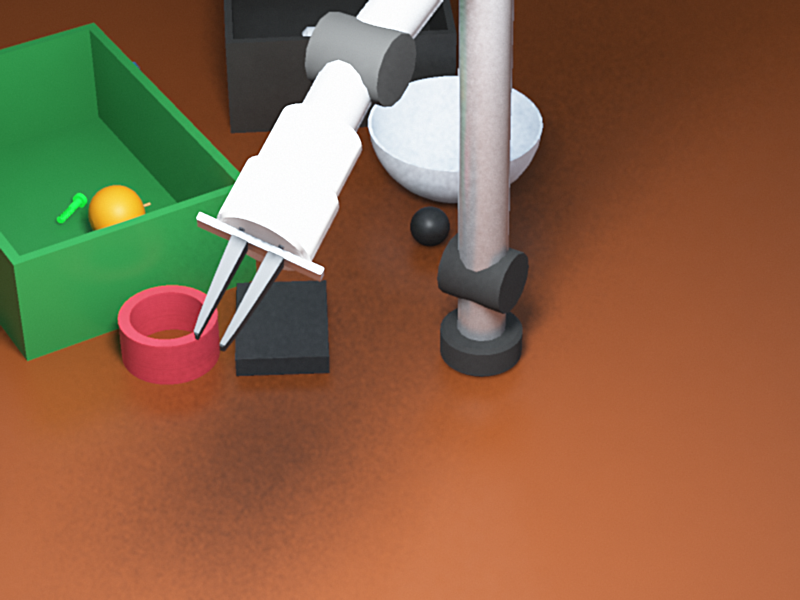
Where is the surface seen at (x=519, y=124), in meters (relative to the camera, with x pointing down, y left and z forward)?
(-0.197, -0.134, 2.346)

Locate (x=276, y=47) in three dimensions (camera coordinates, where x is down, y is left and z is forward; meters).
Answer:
(-0.284, 0.139, 2.351)

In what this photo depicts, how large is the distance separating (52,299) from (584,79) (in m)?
0.765

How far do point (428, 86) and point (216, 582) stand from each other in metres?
0.741

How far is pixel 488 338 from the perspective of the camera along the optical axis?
6.753ft

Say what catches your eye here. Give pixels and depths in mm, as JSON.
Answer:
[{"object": "box", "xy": [285, 331], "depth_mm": 2090}, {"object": "ball", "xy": [430, 226], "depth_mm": 2213}]

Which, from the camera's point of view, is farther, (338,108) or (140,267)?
(140,267)

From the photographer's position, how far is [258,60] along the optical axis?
92.90 inches

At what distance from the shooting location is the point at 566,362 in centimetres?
208.8

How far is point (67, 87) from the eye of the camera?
94.25 inches

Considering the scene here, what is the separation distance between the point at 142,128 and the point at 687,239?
612 millimetres

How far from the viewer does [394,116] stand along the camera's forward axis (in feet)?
7.719

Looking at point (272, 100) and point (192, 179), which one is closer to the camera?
point (192, 179)

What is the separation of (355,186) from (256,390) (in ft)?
1.191

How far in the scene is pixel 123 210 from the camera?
2200 millimetres

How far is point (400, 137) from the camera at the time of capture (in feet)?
7.734

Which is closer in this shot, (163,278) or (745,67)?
(163,278)

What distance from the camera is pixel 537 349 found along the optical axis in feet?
6.902
